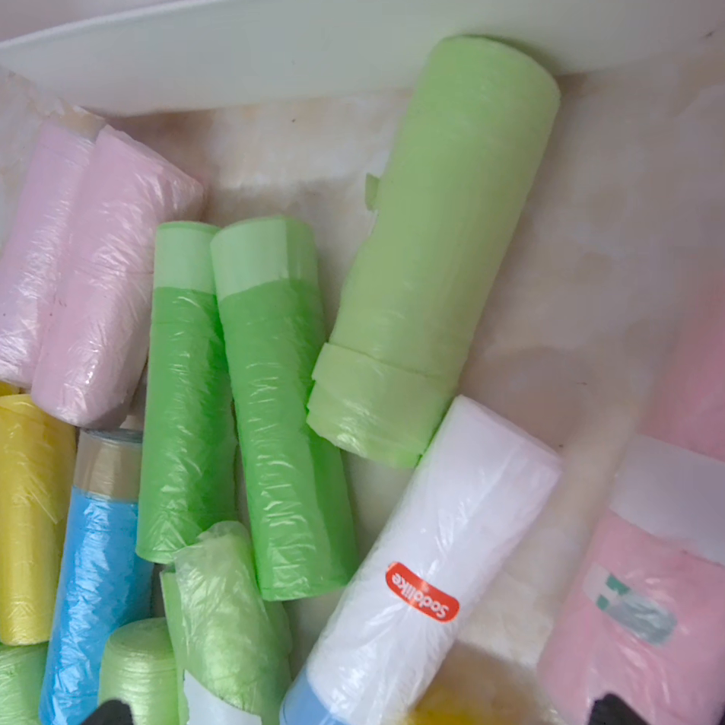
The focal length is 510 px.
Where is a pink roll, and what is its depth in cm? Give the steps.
Position in the image: (137, 192)
Opposite edges: (60, 418), (156, 154)
Size in the image = sqrt((156 - 60)^2 + (418 - 154)^2) = 281 px
Actual size ≈ 12.9 cm
Distance = focal length * actual size / size in the image = 510 * 12.9 / 281 = 23.4 cm
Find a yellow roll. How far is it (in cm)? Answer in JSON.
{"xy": [30, 443], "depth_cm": 27.6}
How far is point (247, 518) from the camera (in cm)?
25.9
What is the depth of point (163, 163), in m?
0.240
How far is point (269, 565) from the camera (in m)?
0.206
